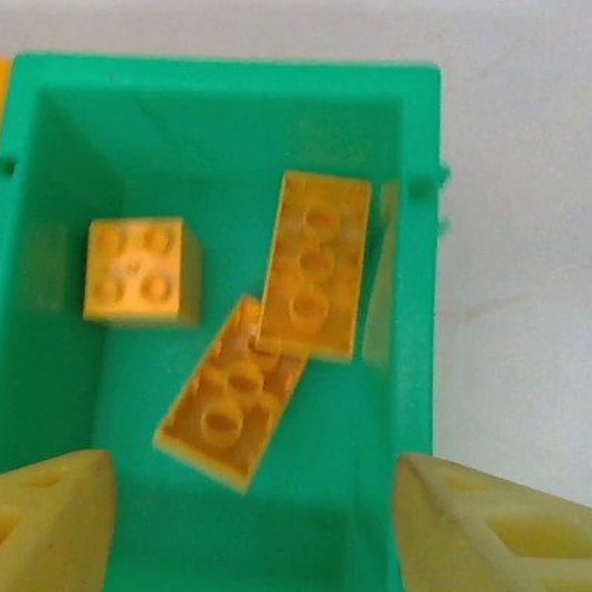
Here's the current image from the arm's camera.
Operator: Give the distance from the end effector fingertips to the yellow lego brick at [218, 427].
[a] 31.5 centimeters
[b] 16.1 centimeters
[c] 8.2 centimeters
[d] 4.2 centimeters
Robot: [c]
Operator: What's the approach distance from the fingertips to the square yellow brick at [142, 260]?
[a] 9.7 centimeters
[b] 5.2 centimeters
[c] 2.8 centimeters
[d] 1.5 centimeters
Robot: [a]
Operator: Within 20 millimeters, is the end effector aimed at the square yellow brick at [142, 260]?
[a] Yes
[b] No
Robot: [b]
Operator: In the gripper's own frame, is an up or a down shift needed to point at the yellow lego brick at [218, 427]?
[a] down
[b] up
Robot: [a]
